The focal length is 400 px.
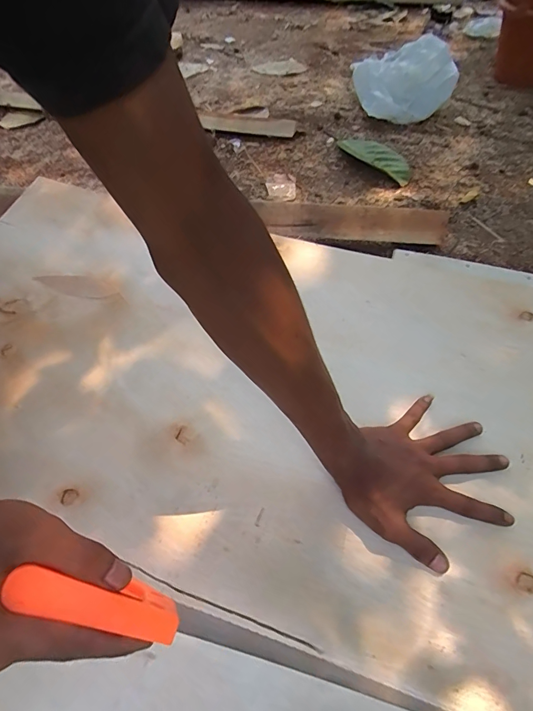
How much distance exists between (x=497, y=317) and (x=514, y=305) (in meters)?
0.034

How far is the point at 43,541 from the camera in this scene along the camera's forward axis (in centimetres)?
23.3

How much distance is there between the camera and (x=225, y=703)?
33.1 cm

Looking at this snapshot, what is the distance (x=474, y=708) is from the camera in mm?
315

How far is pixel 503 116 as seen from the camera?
39.12 inches

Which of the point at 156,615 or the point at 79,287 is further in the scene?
the point at 79,287

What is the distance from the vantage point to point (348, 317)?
551 millimetres

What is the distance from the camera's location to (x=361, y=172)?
0.878 m

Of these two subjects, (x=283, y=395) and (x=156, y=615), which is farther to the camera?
(x=283, y=395)

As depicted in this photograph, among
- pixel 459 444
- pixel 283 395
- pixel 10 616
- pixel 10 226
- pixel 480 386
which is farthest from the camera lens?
pixel 10 226

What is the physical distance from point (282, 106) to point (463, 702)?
122.2cm

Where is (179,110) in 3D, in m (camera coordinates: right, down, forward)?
(-0.049, -0.139, 0.226)

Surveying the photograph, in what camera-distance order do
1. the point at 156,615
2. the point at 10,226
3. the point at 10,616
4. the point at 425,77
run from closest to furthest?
the point at 10,616 < the point at 156,615 < the point at 10,226 < the point at 425,77

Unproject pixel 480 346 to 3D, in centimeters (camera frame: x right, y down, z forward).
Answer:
(27.6, -1.2, 51.3)

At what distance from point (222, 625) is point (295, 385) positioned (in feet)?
0.755

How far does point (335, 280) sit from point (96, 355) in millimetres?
354

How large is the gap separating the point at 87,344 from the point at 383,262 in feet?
1.479

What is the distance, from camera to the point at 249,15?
1539 millimetres

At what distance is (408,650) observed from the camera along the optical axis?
0.338m

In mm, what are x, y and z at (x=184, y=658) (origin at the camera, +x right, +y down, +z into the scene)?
(-73, 269, 351)

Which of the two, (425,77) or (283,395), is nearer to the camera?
(283,395)

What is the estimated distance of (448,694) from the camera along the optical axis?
321 millimetres

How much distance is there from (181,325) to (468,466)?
1.285 feet
